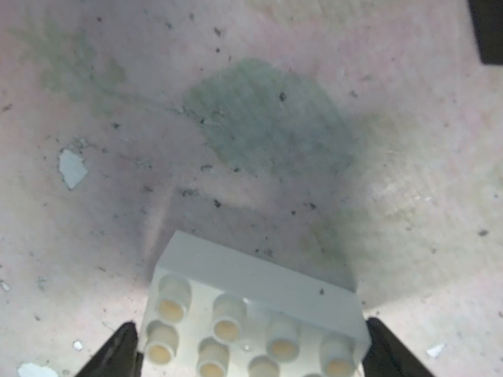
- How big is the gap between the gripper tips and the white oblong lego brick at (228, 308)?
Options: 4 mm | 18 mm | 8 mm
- 18 mm
